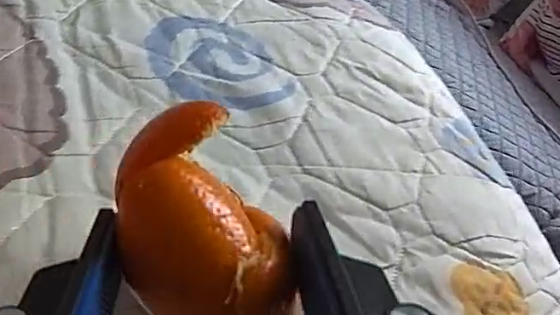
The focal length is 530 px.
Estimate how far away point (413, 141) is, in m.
0.385
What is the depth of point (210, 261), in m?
0.101
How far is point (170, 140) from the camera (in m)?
0.121
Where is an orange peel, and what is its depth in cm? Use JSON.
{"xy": [204, 260], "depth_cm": 10.1}
